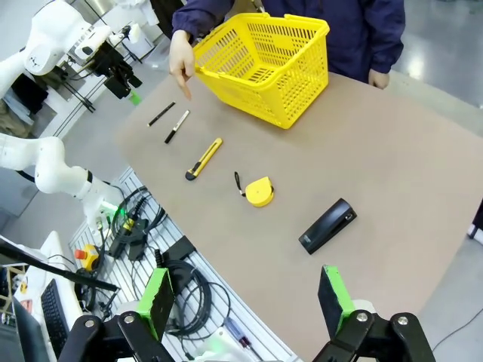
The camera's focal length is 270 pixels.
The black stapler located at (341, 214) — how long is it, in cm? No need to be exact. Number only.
11
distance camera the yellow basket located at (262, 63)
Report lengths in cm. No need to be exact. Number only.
83
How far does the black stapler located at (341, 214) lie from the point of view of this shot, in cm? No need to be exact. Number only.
46
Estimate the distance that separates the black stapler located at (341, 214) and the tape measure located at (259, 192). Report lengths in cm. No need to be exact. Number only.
19
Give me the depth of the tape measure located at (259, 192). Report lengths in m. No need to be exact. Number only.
0.59
